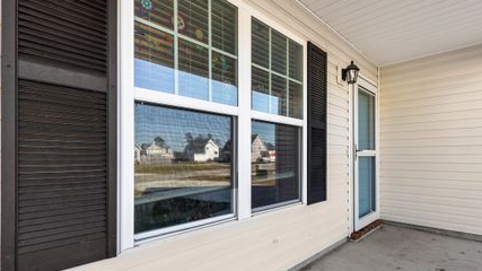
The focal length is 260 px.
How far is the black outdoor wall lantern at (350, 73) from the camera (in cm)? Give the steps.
Opposite edges: (351, 60), (351, 84)
Physical span ≈ 30.7 cm
Span in the image = 84 - 60 = 24 px
Depth = focal length * physical span / span in the image = 260 * 30.7 / 24 = 332.6 cm
